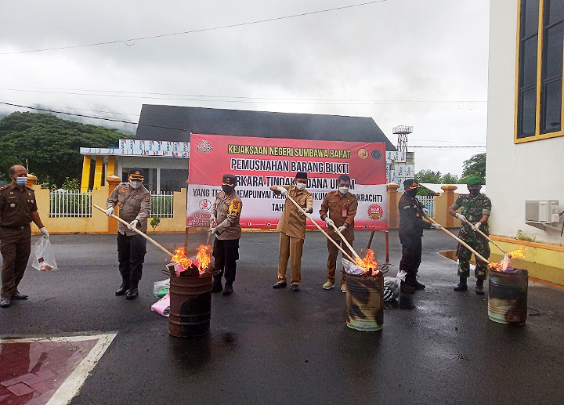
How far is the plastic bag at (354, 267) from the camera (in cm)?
463.7
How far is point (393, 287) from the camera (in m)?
5.656
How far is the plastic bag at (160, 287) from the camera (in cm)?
553.9
